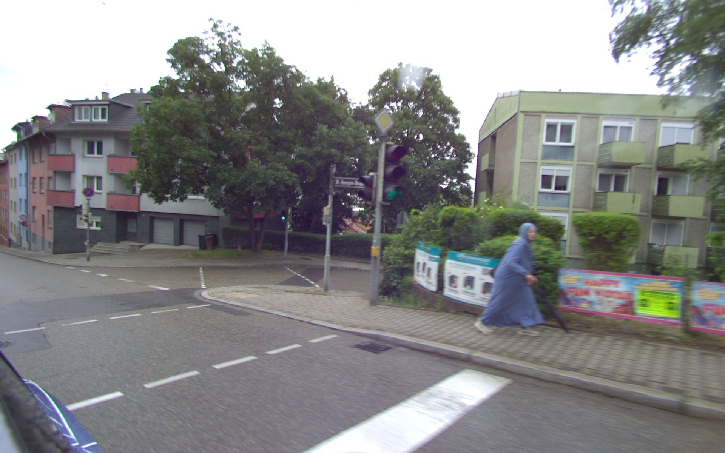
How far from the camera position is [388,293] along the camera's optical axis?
15275 mm

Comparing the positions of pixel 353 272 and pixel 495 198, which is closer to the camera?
pixel 353 272

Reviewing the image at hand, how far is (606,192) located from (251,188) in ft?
66.0

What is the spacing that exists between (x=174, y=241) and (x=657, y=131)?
31734mm

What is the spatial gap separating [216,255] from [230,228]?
3.97 metres

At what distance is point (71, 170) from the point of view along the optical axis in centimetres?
2903

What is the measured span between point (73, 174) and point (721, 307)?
3621 centimetres

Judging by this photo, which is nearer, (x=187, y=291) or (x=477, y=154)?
(x=187, y=291)

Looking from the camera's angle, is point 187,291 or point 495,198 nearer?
point 187,291

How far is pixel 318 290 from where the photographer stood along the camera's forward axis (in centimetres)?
1420

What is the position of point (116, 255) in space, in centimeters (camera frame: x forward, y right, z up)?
(2752, -1755, -212)

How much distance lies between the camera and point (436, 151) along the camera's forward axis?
3772 centimetres

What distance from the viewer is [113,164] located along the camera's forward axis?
27937mm

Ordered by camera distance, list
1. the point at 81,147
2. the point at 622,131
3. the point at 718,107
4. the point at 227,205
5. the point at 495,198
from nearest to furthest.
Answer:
the point at 718,107 < the point at 227,205 < the point at 622,131 < the point at 495,198 < the point at 81,147

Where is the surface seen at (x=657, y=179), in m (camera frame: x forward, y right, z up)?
(21.86, 17.47, 2.56)

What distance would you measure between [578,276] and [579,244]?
166cm

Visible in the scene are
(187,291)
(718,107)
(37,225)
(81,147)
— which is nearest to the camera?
(718,107)

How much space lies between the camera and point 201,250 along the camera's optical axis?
25.4m

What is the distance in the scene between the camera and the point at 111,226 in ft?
94.2

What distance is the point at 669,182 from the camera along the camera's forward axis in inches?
861

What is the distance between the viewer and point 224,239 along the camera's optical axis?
2577cm

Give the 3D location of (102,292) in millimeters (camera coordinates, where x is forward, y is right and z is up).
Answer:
(10755, -7260, -1865)

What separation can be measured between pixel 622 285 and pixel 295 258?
19.7 metres
